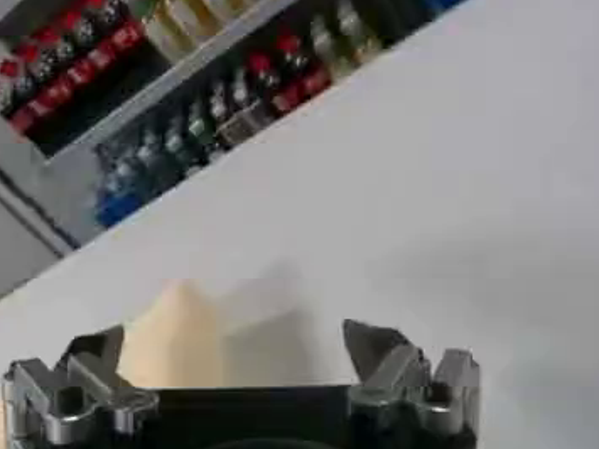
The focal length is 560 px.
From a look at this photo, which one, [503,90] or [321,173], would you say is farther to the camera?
[321,173]

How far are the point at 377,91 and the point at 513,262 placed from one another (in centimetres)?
23.3

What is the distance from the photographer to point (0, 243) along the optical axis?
227.5cm

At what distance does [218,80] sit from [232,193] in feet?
3.478

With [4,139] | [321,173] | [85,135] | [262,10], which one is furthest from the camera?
[4,139]

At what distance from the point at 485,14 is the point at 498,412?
334 millimetres

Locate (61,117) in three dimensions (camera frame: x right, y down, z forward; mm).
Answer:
(-601, -271, 1342)

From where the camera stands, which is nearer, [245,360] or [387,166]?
[245,360]

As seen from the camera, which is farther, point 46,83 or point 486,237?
point 46,83

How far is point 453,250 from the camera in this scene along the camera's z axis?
0.993ft

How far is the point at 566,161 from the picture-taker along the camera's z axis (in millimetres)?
305

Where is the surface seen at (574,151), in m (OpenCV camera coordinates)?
(0.139, -0.038, 0.306)

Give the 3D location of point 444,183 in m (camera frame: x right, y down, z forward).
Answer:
(0.084, -0.024, 0.343)

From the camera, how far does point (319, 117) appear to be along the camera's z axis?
1.628 ft

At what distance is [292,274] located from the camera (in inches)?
14.30

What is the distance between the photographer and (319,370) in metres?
0.294

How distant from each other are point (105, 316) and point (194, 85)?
113.6cm

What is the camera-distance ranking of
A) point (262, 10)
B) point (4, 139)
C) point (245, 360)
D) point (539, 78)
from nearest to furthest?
point (245, 360), point (539, 78), point (262, 10), point (4, 139)

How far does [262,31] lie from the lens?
4.572 ft

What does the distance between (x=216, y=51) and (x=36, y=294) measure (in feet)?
2.621

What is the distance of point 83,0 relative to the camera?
1226 millimetres

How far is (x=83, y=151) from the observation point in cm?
136.3

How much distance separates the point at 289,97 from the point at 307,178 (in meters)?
0.912
